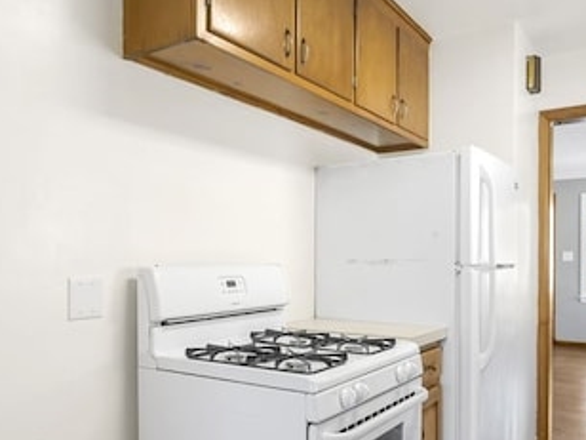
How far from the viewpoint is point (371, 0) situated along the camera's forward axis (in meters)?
2.72

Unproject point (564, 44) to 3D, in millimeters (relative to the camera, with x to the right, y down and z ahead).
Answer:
(1573, -1011, 3599)

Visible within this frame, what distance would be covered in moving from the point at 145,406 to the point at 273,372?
0.53 metres

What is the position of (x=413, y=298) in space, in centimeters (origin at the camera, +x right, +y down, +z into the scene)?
(52, 35, 256)

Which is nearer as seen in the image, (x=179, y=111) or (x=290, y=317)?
(x=179, y=111)

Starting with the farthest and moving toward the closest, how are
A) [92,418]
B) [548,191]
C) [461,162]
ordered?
[548,191] → [461,162] → [92,418]

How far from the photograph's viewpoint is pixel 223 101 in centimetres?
227

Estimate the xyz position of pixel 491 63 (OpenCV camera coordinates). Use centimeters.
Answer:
(106, -83, 328)

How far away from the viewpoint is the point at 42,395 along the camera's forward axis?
154cm

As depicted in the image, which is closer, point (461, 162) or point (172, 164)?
point (172, 164)

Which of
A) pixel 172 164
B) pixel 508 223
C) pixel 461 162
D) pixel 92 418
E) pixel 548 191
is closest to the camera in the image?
pixel 92 418

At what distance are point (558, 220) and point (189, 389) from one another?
7.65 meters

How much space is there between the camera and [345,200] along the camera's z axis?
2.77 meters

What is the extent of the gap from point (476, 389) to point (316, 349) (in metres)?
0.95

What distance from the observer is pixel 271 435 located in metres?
1.48

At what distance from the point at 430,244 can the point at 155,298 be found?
4.19ft

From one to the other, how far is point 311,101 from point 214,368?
48.3 inches

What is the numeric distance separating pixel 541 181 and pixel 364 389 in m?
2.54

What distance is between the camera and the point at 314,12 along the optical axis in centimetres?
226

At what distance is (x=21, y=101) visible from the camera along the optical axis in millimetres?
1545

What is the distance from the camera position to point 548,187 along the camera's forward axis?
12.1 ft

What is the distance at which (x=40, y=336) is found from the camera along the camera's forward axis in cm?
155

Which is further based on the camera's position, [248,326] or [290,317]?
[290,317]
